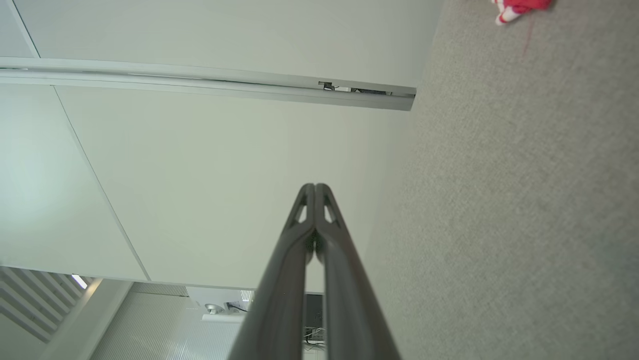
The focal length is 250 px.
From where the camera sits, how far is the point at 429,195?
0.901 ft

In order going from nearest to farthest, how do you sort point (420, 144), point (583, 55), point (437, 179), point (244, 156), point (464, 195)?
point (583, 55) < point (464, 195) < point (437, 179) < point (420, 144) < point (244, 156)

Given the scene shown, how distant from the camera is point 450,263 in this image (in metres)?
0.23

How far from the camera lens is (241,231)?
963mm

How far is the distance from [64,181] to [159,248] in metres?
0.42

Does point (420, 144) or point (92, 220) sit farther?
point (92, 220)

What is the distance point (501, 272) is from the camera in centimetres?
16.9

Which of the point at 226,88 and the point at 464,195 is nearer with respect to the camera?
the point at 464,195

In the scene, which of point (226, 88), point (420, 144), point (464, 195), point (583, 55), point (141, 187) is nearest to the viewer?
point (583, 55)

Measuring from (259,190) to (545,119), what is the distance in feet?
2.56

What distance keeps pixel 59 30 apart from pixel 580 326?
97.9cm

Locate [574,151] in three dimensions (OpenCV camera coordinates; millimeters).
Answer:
(140, -13, 127)

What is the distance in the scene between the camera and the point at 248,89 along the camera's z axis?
0.64 m

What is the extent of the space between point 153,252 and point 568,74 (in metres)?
1.31

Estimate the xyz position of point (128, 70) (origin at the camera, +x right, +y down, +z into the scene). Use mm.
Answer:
(-498, -275, 619)

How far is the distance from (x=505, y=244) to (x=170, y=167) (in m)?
0.88

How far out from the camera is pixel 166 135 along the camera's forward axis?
721 millimetres

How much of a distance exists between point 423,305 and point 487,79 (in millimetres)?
237

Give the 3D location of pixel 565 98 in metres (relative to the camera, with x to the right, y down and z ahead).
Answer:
(0.141, -0.044, 0.133)

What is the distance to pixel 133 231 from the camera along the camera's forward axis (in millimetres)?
960

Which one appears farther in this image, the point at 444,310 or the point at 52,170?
the point at 52,170

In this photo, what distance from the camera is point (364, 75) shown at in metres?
0.62

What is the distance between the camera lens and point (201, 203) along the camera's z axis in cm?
87.7
